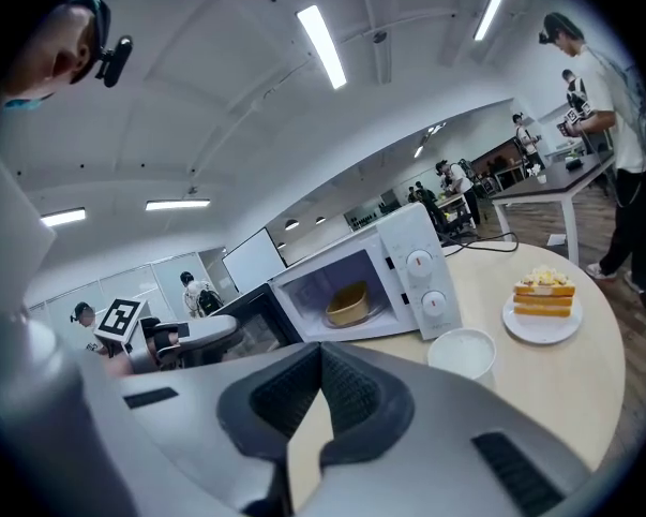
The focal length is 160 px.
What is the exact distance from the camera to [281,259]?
2.332 metres

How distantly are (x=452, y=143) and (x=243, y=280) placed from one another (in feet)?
19.273

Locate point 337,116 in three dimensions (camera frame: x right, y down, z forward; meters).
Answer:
(0.264, -2.560, 2.361)

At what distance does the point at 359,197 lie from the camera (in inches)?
154.99

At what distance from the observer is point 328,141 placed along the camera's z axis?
254.9cm

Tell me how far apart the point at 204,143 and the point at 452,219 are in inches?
171.30

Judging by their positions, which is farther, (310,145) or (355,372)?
(310,145)

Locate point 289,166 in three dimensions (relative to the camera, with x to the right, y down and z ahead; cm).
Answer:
(-64.5, -177.4, 286.0)

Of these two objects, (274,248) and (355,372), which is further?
(274,248)

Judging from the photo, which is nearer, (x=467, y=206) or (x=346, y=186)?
(x=467, y=206)

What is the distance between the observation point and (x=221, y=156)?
2430mm

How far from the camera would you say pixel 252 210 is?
3.371 m

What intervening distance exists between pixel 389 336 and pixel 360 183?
4163 mm

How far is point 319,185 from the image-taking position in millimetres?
2826

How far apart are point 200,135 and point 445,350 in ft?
11.290

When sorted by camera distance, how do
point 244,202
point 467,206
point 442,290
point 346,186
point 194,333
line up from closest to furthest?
point 194,333 → point 442,290 → point 467,206 → point 244,202 → point 346,186

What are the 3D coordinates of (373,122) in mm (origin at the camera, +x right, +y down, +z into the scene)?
(871, -2367, 2269)

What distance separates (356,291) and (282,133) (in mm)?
3464

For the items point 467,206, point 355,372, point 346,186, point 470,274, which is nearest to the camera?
point 355,372

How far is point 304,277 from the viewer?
577mm

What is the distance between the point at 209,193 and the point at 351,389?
429.1cm

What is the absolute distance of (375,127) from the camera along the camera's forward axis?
2.286m

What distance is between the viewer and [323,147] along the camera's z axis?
2608 millimetres
